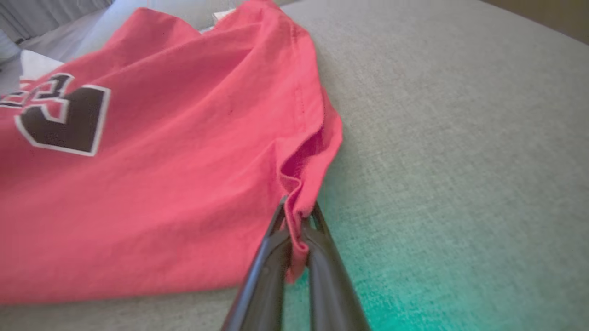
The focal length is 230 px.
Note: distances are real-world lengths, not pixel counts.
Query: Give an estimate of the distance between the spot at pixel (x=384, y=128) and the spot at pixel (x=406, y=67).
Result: 7.6 centimeters
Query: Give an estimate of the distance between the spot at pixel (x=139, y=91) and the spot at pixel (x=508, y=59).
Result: 29.6 centimeters
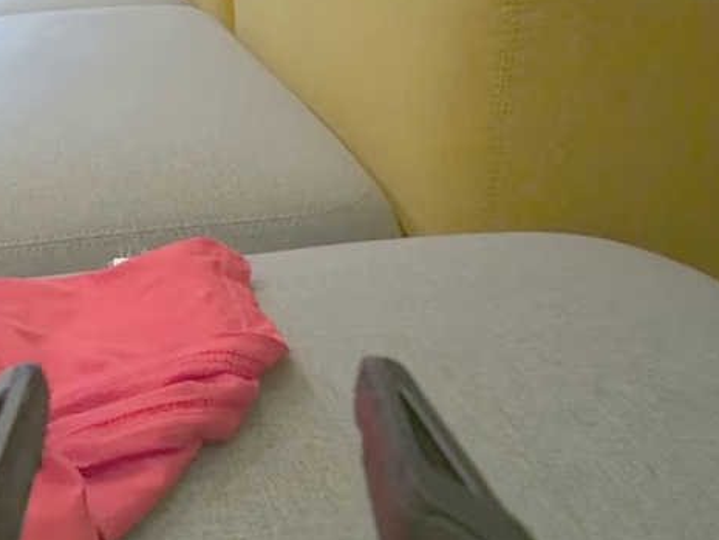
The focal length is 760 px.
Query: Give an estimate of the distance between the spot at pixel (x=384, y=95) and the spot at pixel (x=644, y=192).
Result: 22.8 centimeters
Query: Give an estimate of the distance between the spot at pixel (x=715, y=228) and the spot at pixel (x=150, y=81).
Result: 58.0 centimeters
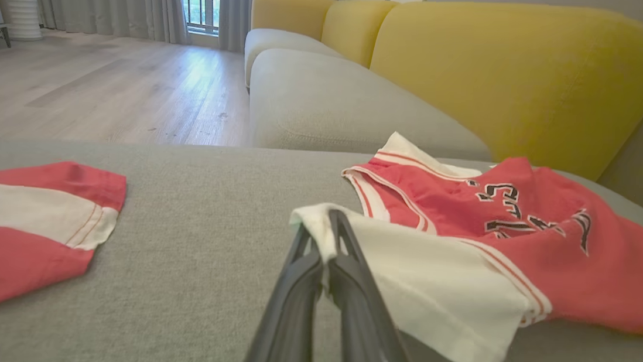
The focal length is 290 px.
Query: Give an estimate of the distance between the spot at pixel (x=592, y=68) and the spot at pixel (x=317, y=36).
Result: 229.2 centimeters
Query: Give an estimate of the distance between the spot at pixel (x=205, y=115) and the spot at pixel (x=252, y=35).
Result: 93.0 centimeters
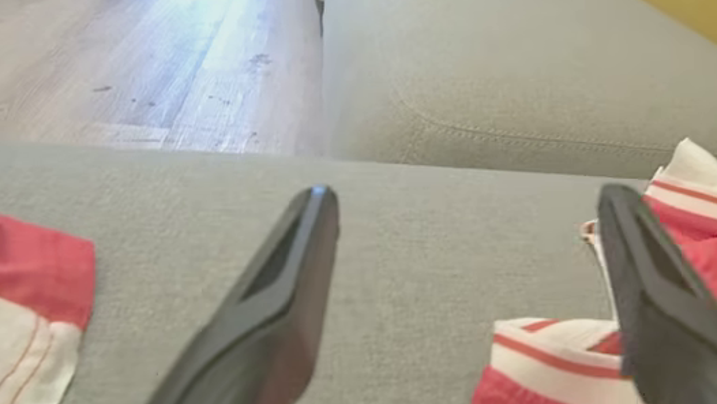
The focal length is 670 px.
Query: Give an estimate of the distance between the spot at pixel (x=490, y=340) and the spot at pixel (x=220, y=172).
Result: 18.2 centimeters
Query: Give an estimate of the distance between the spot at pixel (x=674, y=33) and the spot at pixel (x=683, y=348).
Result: 95.9 centimeters
